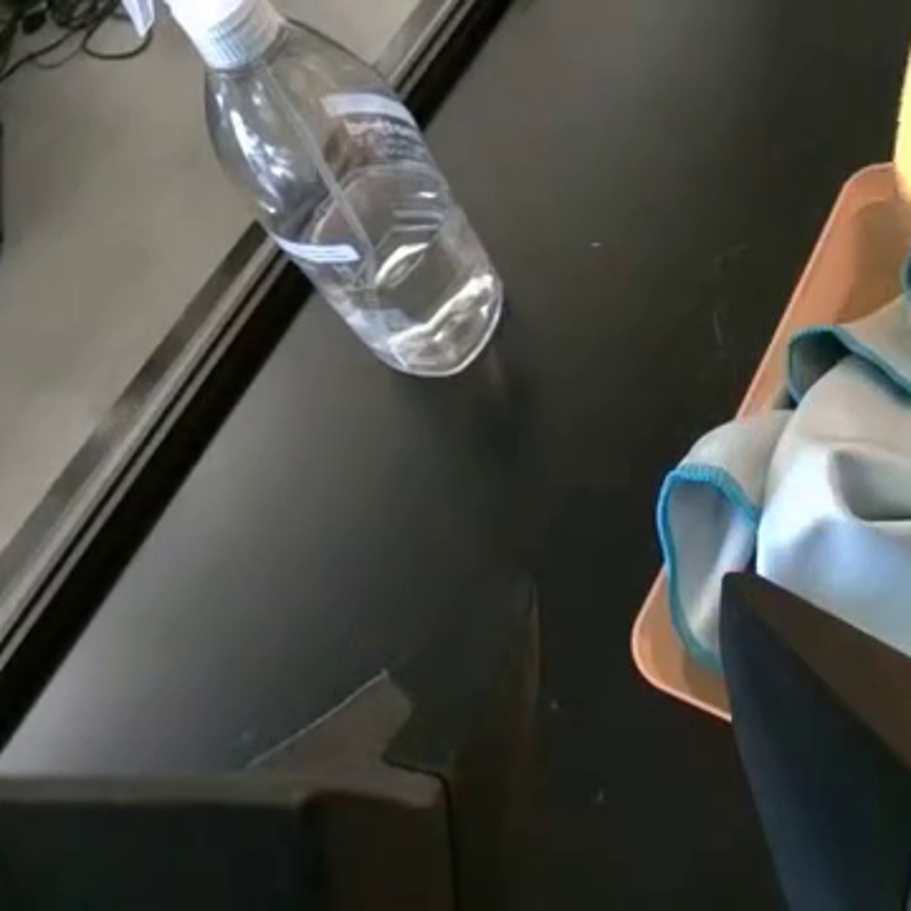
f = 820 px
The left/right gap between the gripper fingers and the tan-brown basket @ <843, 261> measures 12.2cm to the right.
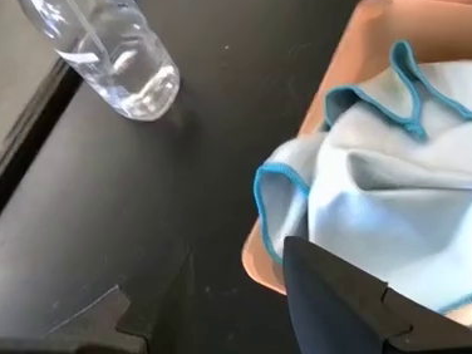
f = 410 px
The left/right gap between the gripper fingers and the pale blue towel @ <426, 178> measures 12.4cm to the right.
